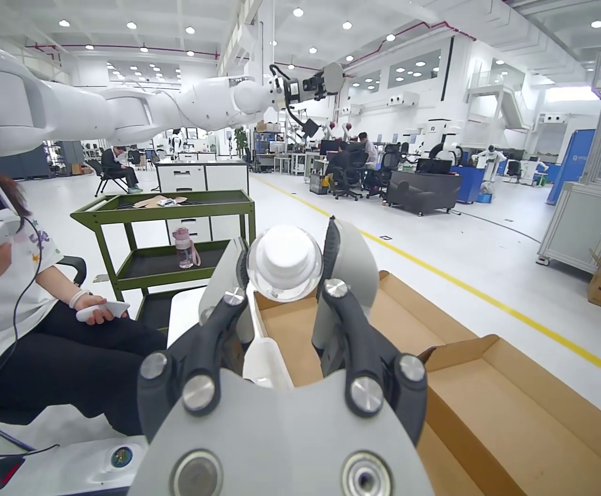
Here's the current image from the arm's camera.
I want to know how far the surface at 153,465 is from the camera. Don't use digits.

four centimetres

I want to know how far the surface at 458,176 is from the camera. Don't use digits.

three hundred twenty-seven centimetres

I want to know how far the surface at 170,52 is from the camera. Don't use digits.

five hundred eighty-three centimetres

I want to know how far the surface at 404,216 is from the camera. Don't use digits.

three hundred twenty-nine centimetres

